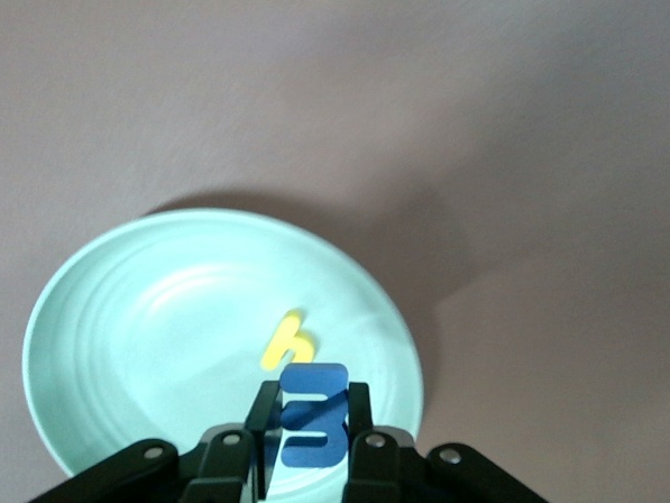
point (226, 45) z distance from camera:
0.193 meters.
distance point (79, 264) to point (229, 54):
0.118 meters.
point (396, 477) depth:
0.098 meters.
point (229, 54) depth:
0.194 meters.
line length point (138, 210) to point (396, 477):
0.178 meters.
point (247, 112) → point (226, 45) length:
0.030 meters.
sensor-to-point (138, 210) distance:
0.217 meters.
